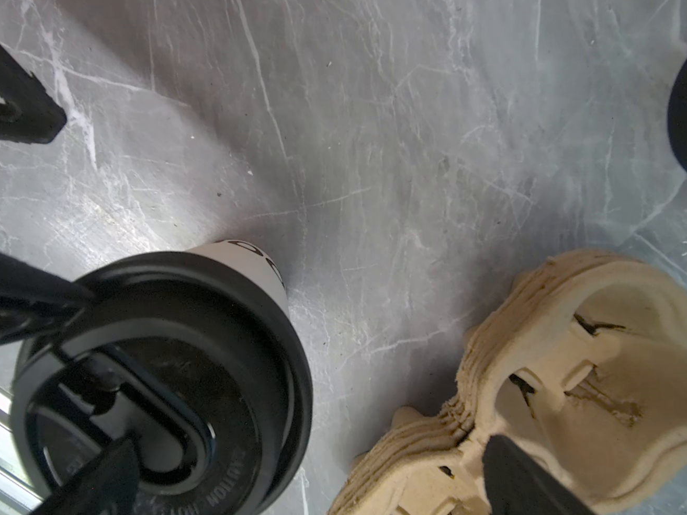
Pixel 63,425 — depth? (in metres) 0.084 m.
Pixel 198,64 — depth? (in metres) 0.182 m.
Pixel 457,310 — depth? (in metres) 0.228 m.
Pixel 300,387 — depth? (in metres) 0.104 m.
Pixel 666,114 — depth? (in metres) 0.218 m.
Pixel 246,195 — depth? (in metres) 0.199 m.
